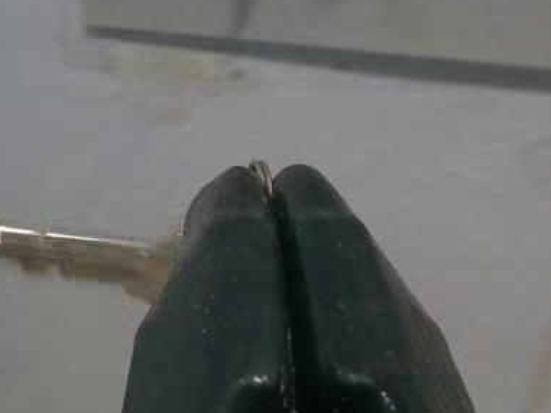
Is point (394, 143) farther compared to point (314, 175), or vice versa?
point (394, 143)

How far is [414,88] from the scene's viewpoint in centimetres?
28.7

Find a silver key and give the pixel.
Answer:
(64,250)

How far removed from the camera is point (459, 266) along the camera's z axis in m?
0.330

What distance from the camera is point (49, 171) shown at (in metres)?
0.384

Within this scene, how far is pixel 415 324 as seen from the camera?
0.069 metres

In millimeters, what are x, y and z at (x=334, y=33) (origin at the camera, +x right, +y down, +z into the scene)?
(28, -84, 284)

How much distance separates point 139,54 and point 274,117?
0.085m

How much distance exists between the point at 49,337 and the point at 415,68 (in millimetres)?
351

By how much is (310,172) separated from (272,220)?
0.056 feet

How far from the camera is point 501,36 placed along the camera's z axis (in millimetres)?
264

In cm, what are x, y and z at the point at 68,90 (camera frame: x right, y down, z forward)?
(-12.7, -7.1, 34.8)

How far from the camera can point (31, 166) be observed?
1.271 ft

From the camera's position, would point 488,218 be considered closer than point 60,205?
Yes

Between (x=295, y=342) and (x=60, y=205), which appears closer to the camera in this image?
(x=295, y=342)

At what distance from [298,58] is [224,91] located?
0.047 metres

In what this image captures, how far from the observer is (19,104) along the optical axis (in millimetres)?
365

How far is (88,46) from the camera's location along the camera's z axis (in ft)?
1.078
